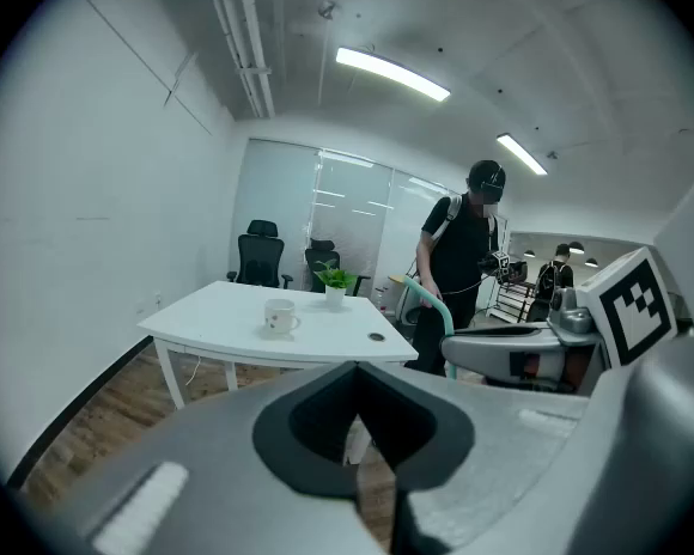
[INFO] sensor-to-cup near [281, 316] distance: 0.5 meters
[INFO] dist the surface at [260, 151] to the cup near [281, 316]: 2.6 meters
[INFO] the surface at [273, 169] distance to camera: 2.2 meters
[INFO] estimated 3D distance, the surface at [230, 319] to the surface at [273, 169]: 2.4 meters
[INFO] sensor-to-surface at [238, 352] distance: 0.4 meters
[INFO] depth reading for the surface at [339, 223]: 2.5 meters
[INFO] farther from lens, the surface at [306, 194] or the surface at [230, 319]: the surface at [306, 194]
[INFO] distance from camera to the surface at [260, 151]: 2.1 meters
